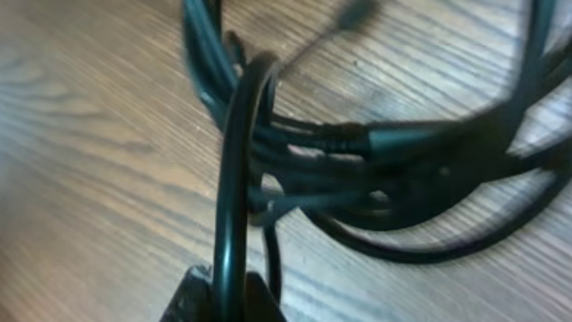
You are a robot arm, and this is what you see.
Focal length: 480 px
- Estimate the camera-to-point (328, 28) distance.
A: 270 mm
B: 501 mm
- A
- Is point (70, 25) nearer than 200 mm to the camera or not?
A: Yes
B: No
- B
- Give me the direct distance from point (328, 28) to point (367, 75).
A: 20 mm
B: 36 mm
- B
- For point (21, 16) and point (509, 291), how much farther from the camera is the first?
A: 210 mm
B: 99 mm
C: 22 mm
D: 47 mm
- B
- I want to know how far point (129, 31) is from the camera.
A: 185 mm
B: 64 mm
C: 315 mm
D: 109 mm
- C
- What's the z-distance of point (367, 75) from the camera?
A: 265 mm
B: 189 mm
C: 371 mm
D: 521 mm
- A
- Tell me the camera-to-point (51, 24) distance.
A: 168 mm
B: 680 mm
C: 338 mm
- C
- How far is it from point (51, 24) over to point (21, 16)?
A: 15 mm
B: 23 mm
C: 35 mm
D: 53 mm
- C
